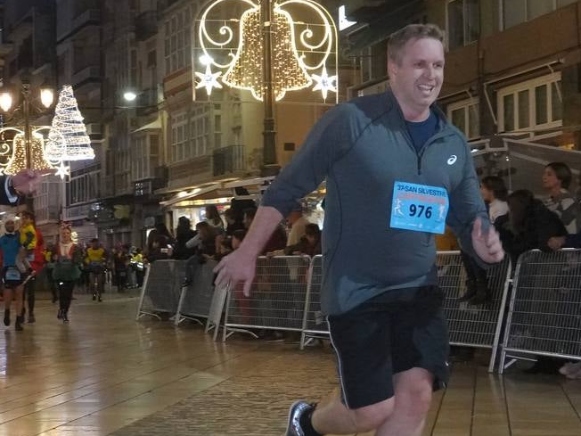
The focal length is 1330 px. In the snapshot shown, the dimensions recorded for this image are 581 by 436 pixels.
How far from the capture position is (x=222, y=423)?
28.3ft

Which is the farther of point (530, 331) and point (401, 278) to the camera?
point (530, 331)

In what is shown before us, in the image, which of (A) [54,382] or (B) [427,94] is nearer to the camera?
(B) [427,94]

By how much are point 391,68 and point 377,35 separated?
104ft

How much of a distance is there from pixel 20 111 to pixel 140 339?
57.4 ft

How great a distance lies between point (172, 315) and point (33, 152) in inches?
650

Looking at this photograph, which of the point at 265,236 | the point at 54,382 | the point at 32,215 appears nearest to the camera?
the point at 265,236

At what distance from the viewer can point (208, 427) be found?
843 centimetres

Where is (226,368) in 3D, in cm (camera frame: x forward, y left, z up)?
(1305, 62, -148)

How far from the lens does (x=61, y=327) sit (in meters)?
21.4

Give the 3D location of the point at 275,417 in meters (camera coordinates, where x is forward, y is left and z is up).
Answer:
(8.93, 0.10, -1.34)

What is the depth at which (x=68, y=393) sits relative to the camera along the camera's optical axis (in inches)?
423

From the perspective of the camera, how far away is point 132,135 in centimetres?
7137

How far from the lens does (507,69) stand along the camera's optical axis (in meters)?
29.0

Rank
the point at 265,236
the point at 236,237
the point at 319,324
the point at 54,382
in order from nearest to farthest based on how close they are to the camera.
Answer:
1. the point at 265,236
2. the point at 54,382
3. the point at 319,324
4. the point at 236,237

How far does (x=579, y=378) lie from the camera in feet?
38.4

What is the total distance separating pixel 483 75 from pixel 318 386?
19.7 m

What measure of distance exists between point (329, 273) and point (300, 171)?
1.31 feet

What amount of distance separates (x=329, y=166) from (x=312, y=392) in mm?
5975

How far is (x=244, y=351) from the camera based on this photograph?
50.5ft

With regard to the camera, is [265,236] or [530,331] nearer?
[265,236]

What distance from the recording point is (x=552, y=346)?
11.8m

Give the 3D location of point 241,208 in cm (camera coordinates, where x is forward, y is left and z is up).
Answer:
(2178, 81, 16)
